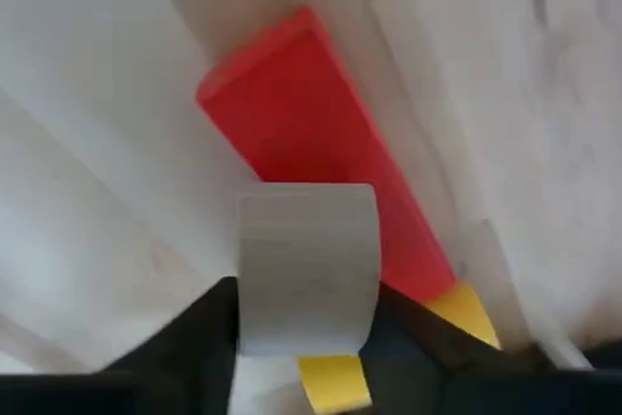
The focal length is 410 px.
1. How wide is the pale block at [307, 262], so I know how far to open the claw?
[A] 20mm
[B] 30mm
[C] 47mm
[B] 30mm
2. distance from camera to the red block at [313, 163]?
[A] 102mm
[B] 151mm
[C] 68mm
[A] 102mm
